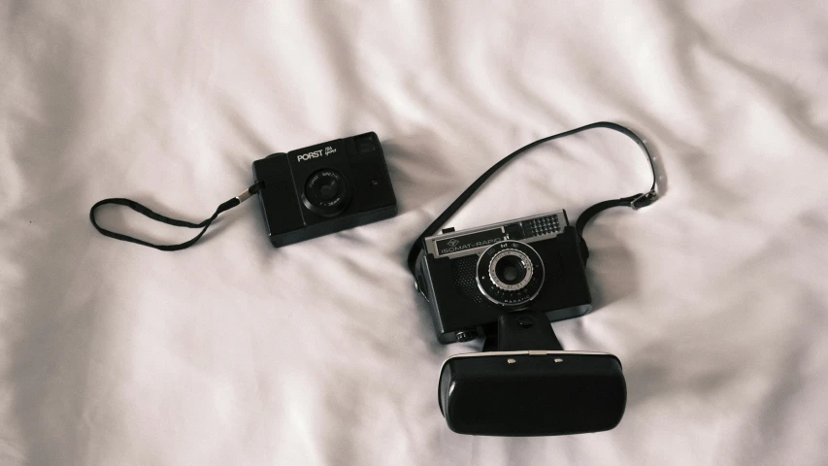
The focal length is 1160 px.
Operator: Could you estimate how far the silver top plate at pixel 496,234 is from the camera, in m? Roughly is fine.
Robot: Depth: 0.87 m.
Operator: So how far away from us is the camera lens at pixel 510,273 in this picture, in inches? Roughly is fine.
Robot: Around 34 in.
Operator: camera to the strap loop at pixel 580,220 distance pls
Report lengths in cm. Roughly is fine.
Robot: The strap loop at pixel 580,220 sits about 90 cm away.
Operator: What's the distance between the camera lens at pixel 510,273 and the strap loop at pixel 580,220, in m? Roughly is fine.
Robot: The distance is about 0.08 m.
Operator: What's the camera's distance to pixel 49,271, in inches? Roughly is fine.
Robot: 35 in, roughly.
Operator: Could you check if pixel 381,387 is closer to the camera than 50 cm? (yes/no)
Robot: No.
